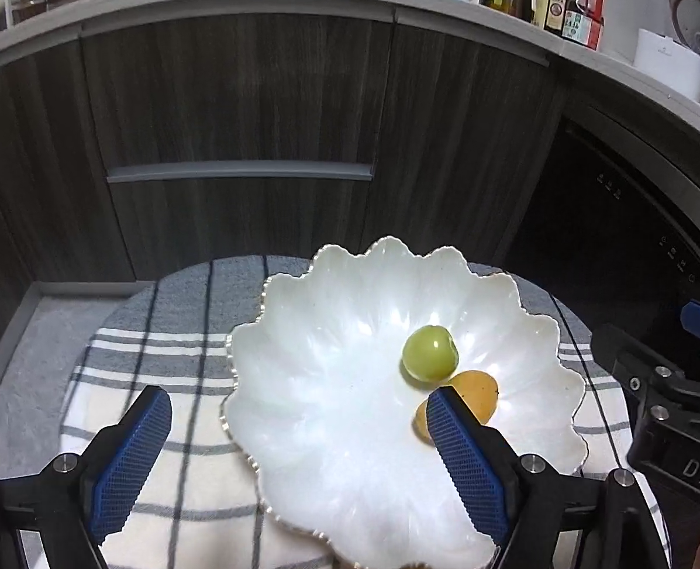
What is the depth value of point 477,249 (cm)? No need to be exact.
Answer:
94 centimetres
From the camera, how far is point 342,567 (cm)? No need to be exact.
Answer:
19 centimetres
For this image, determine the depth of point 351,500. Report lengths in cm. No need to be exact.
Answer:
22 centimetres
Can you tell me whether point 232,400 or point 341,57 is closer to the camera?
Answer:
point 232,400
